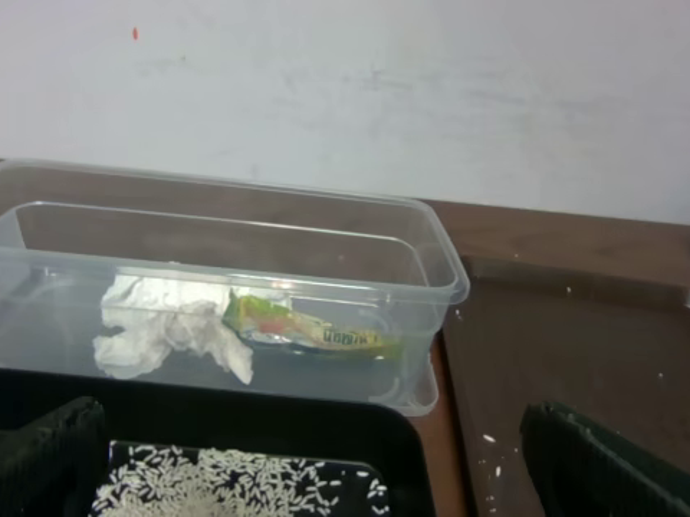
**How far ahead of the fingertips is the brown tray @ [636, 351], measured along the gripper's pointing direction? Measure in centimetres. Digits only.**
24.4

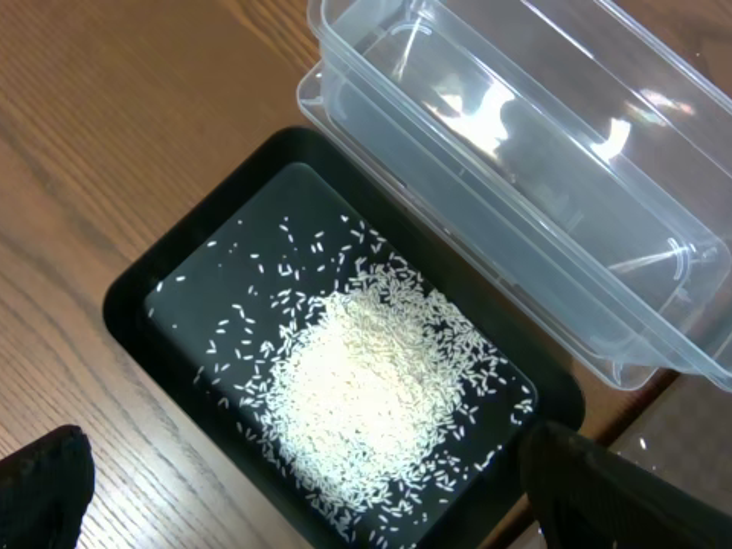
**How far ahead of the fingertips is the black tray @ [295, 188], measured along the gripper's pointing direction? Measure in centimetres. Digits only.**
27.9

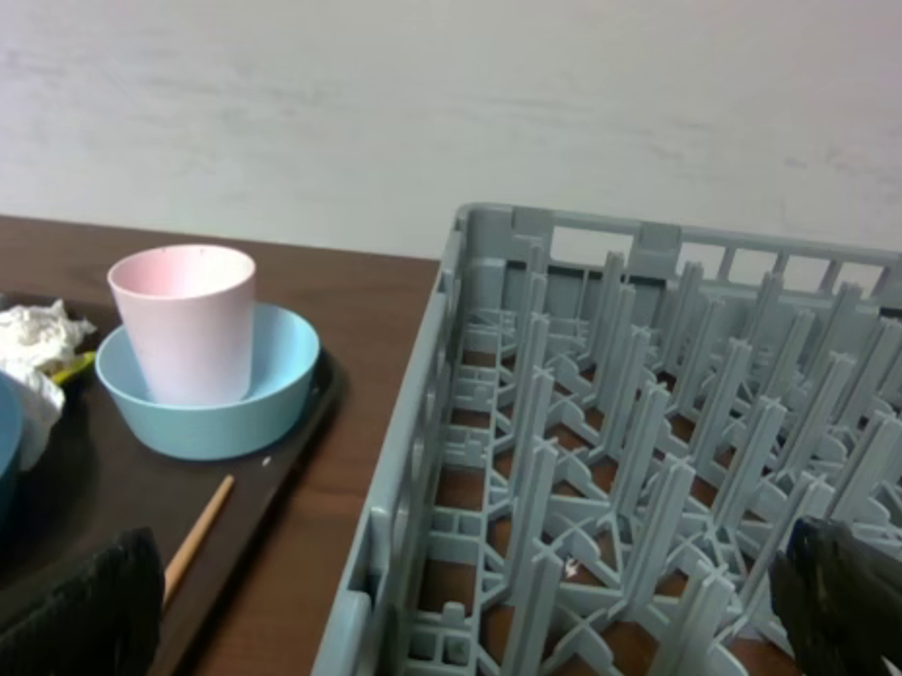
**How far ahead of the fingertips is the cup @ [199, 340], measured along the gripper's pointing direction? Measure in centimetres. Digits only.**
22.5

